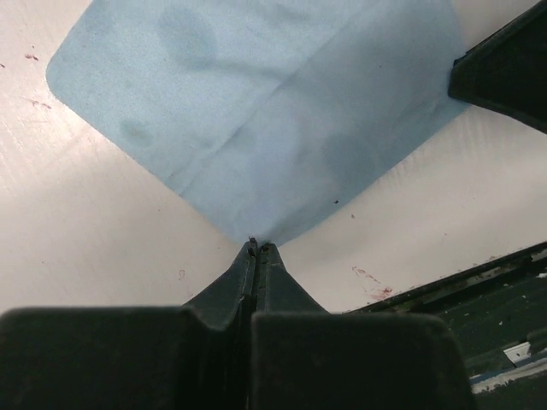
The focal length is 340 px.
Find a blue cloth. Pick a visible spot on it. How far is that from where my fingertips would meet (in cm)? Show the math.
Where the fingertips would meet: pixel (261, 251), depth ≈ 14.9 cm
Blue cloth: pixel (267, 108), depth ≈ 14.5 cm
Ahead = object depth - fingertip depth = 14.5 - 14.9 = -0.4 cm
Right of the fingertips ≈ 0.3 cm
Down from the fingertips ≈ -6.2 cm
Distance = √(ahead² + right² + down²) = √((-0.4)² + 0.3² + (-6.2)²) = 6.2 cm
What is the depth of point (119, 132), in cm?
14.3
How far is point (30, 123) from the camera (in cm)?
13.9
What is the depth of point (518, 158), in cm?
16.4
